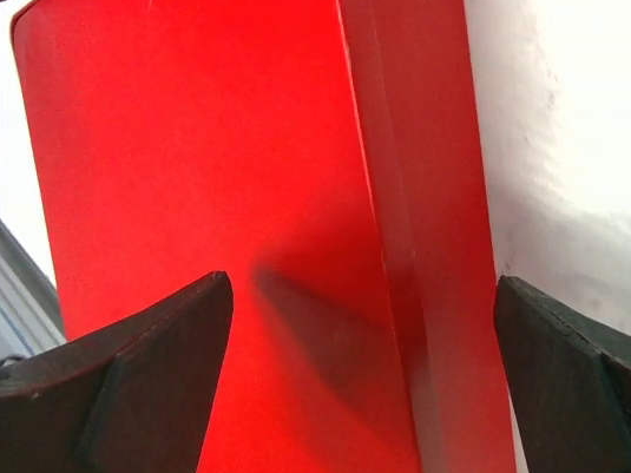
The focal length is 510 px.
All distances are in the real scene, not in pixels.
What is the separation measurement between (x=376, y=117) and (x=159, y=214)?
0.10m

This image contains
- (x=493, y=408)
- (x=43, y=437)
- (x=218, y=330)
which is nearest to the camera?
(x=43, y=437)

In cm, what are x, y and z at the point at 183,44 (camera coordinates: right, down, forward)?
(-3.9, -5.8, 15.7)

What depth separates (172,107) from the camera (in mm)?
168

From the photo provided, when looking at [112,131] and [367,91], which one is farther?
[112,131]

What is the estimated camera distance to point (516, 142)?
0.16 m

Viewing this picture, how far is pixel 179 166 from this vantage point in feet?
0.56

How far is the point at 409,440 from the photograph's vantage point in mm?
130

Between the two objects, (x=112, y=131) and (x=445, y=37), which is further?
(x=112, y=131)

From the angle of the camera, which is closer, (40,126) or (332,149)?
(332,149)

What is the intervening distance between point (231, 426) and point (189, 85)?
0.11 metres

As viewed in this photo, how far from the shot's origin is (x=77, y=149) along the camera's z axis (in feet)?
0.72

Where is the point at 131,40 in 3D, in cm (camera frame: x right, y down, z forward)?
(-6.1, -6.6, 17.6)

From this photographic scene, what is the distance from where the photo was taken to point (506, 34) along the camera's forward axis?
157 mm

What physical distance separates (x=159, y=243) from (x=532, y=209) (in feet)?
0.43

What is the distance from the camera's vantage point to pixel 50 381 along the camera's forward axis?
0.248ft

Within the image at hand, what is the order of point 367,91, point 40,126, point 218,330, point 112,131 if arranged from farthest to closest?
point 40,126, point 112,131, point 218,330, point 367,91

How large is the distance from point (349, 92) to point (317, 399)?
0.09m

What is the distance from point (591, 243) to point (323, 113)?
9.6 centimetres

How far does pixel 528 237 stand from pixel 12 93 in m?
0.42

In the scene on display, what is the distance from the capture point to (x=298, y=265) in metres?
0.14

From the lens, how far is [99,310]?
238 mm

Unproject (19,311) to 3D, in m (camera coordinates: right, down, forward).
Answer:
(-0.282, 0.072, 0.523)
